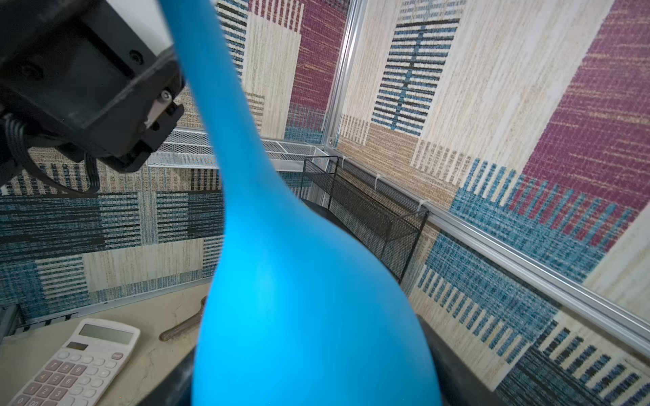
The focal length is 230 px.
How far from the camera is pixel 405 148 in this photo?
1.841ft

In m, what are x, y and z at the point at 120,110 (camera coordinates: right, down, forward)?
(-0.107, -0.045, 0.122)

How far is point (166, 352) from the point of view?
0.072 meters

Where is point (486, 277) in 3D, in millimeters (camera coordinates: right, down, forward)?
(324, 142, 449)

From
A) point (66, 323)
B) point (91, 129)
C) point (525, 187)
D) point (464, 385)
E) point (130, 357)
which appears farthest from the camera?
point (66, 323)

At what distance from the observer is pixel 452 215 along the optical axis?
458mm

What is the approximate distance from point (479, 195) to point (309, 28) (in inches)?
21.85

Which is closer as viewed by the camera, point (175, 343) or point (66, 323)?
point (175, 343)

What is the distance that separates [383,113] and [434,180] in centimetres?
21.4

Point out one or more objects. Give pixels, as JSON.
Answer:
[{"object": "bowl", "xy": [299, 298]}]

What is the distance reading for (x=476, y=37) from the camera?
42.0 cm

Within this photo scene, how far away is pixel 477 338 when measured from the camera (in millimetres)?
468

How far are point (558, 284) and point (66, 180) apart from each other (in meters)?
0.879

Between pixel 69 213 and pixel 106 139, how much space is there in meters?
0.553

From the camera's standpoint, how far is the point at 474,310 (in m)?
0.470

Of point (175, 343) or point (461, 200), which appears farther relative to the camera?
point (461, 200)

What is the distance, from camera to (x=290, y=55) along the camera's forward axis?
1.972 ft

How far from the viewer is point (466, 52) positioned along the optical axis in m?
0.435
